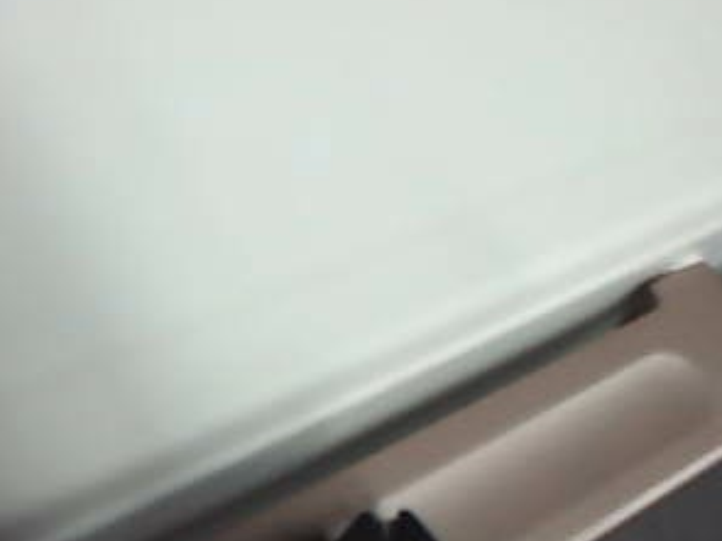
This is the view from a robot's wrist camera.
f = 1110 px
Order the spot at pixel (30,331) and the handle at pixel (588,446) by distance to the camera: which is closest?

spot at pixel (30,331)

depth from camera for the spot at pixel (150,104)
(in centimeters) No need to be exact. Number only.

14

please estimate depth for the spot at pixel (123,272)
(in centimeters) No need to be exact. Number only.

12

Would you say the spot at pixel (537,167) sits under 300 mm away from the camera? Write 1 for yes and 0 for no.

1

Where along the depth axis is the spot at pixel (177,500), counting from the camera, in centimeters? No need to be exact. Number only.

12

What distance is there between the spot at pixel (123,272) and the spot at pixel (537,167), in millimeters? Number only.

57

